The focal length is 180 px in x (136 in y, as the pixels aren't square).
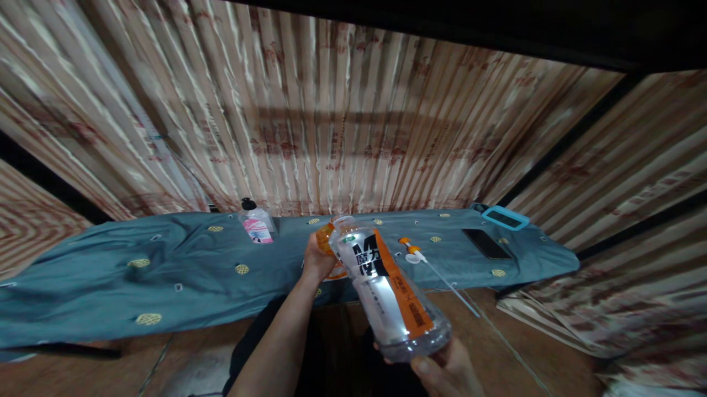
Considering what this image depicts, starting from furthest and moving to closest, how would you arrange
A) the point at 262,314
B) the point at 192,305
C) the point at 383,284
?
1. the point at 192,305
2. the point at 262,314
3. the point at 383,284

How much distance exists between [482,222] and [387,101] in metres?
0.805

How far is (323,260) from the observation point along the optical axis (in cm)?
33.3

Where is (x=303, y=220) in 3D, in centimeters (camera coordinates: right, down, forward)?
(-16.1, 8.5, 64.1)

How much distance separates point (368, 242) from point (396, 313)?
0.104m

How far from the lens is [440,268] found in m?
0.506

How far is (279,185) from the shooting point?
41.13 inches

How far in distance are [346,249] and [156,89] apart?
40.95 inches

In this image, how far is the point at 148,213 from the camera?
1.045 metres

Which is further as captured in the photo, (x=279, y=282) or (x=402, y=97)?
(x=402, y=97)

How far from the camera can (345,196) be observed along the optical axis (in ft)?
3.497

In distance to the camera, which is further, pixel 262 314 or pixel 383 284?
pixel 262 314

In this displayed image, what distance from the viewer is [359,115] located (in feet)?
2.719

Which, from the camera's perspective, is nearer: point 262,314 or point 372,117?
point 262,314

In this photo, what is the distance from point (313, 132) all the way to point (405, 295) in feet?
3.000

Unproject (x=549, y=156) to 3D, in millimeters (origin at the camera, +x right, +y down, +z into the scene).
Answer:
(735, -226, 648)

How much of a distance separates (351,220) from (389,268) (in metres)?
0.127

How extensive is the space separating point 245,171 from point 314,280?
926 mm

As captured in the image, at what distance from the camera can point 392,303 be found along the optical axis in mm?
192

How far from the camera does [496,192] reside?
1120mm

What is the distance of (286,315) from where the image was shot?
268mm

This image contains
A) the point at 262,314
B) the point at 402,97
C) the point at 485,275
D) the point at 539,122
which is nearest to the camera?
the point at 262,314

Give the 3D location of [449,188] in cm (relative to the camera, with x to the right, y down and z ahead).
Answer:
(71.6, -13.7, 124.3)
